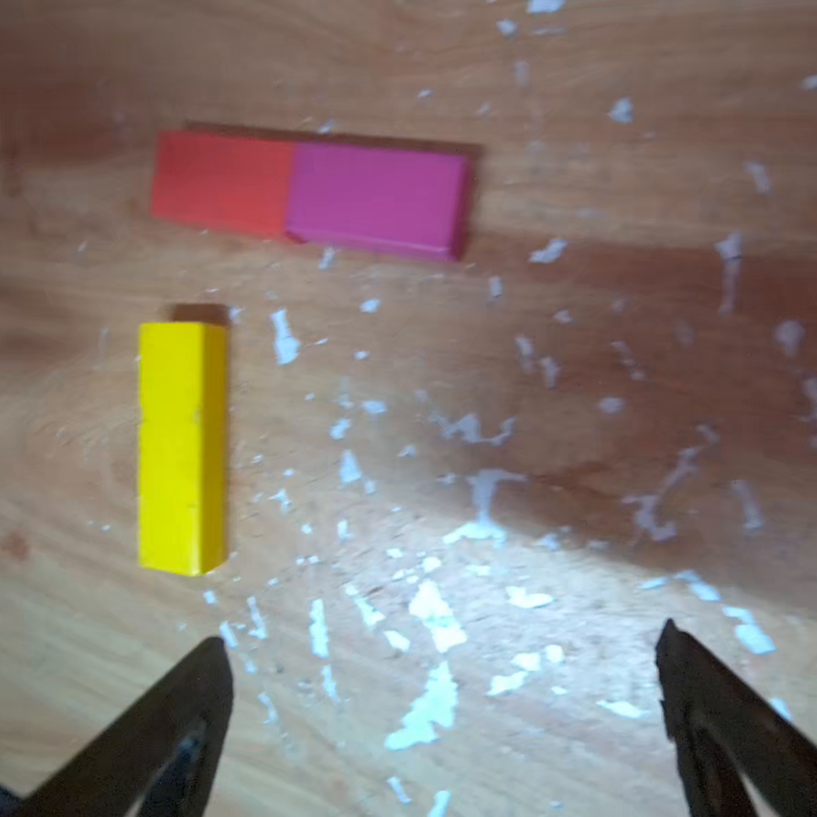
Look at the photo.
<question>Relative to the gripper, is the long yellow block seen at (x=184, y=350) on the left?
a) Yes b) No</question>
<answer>a</answer>
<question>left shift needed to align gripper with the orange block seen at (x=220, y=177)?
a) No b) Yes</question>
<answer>b</answer>
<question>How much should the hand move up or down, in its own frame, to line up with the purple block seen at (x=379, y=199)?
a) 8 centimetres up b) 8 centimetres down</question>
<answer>a</answer>
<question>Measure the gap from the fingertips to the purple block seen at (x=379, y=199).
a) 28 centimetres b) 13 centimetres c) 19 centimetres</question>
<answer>b</answer>
